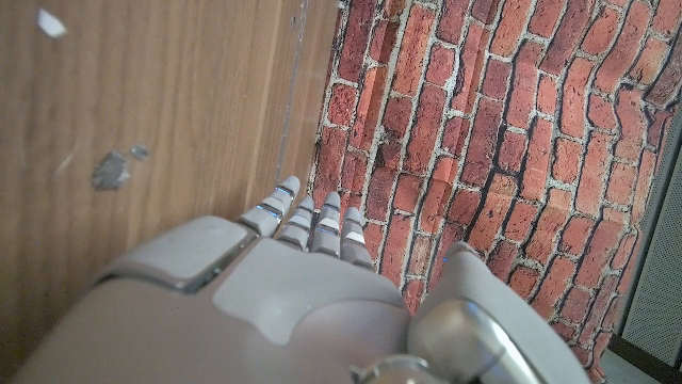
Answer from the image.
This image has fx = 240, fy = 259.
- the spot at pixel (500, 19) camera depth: 53.9 centimeters
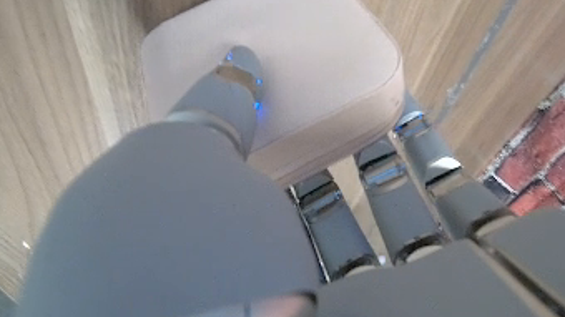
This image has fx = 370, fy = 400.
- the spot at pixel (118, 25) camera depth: 19.7 centimeters
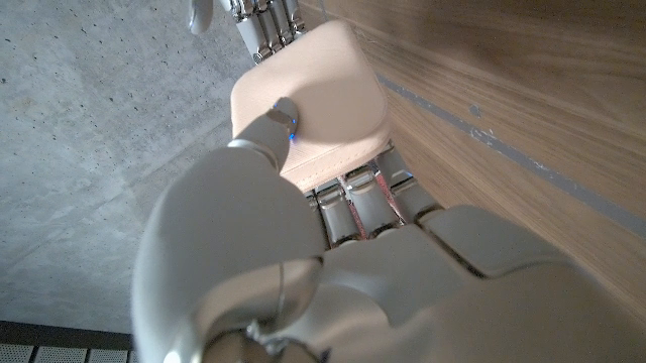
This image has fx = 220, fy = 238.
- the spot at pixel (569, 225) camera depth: 25.4 centimeters
